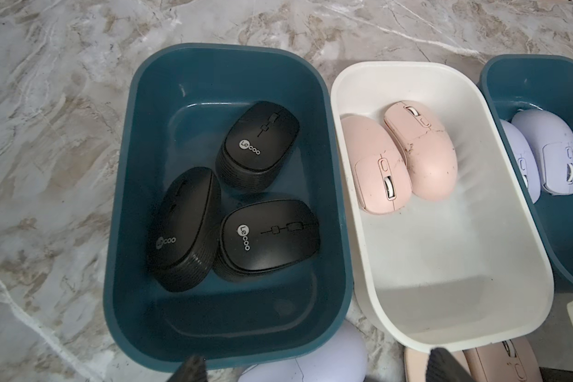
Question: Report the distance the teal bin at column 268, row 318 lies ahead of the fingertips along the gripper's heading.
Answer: About 12.5 cm

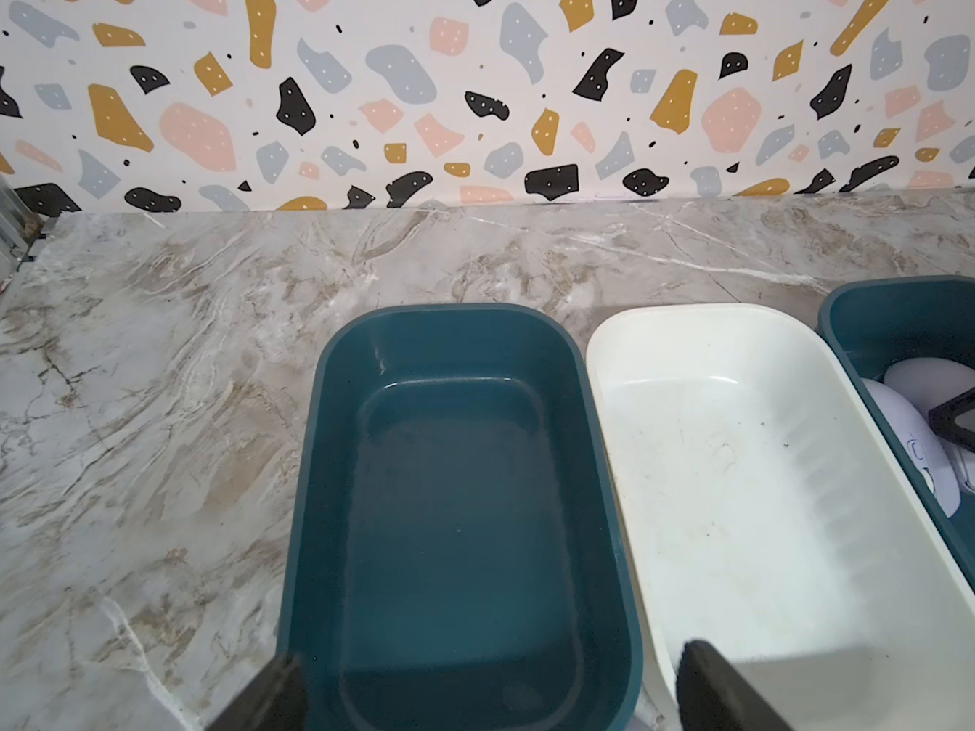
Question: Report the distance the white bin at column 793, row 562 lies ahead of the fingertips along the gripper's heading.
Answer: About 16.6 cm

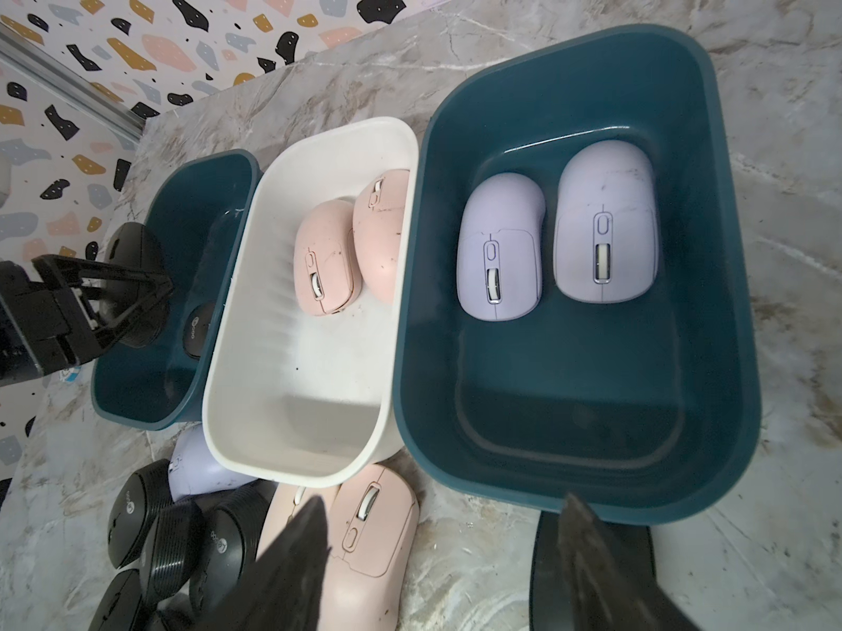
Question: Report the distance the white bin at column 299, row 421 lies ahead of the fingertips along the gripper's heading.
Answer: About 16.7 cm

